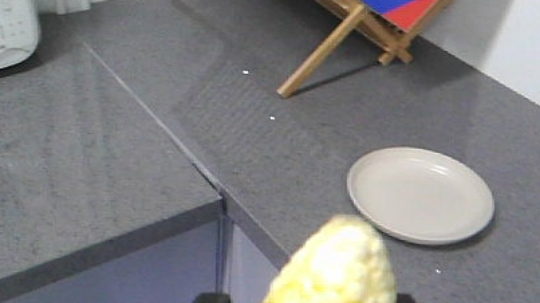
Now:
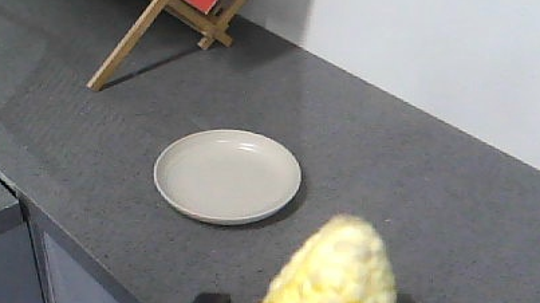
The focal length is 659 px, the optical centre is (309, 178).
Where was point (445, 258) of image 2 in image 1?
out of view
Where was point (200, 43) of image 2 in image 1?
[381, 59]
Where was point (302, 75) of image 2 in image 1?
[482, 99]
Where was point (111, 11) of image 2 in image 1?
[292, 20]
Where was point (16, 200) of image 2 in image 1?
[219, 195]
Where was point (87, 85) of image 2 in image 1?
[278, 91]
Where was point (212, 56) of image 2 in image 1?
[391, 73]
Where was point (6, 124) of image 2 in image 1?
[205, 121]
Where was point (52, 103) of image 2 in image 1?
[245, 106]
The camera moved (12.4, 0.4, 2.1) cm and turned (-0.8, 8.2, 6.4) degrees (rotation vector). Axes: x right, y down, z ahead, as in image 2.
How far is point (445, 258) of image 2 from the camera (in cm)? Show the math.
Match in image 1: out of view, so can't triangulate
Depth ≈ 79.0 cm
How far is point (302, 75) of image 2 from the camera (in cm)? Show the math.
Match in image 1: (482, 99)
Lens distortion: small
Corrected for the turn = (482, 99) rotated by (0.8, -8.2, -6.4) degrees = (375, 79)
Shift in x = 375 - 302 = 73 px
Pixels from centre = 375 - 309 = 66 px
Depth = (focal length · move right - pixels from centre · move ahead) / shift = (659 · 12.4 - 66 · 2.1) / 73 = (8171.6 - 138.6) / 73 = 8033 / 73 = 110.0 cm
